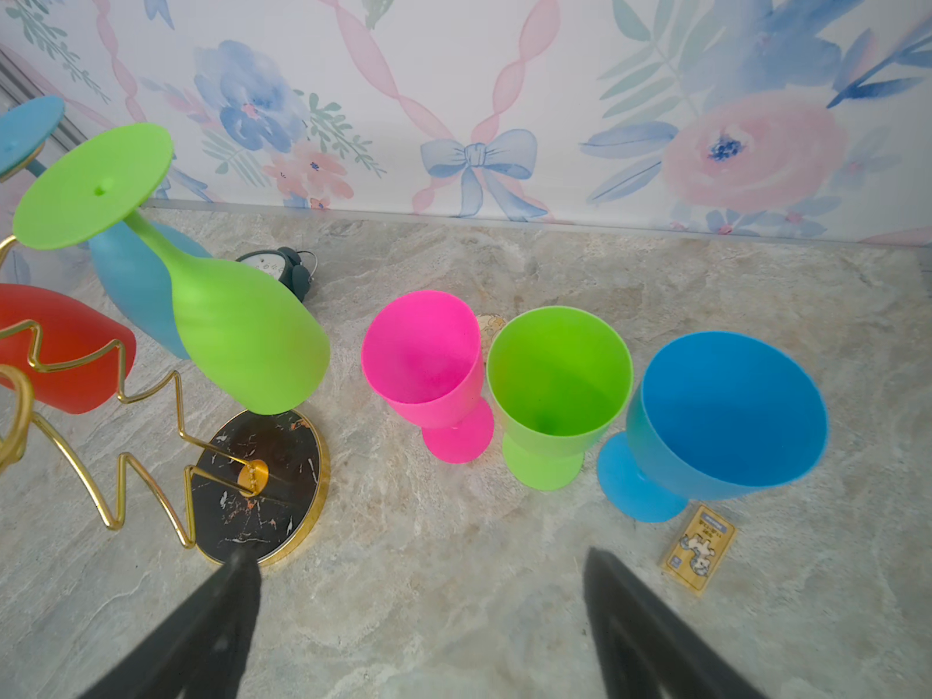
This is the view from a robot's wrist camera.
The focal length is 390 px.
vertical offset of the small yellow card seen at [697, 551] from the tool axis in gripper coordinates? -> Down by 7.1 inches
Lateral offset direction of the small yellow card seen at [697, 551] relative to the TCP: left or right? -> Right
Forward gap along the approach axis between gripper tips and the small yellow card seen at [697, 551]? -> About 5.5 inches
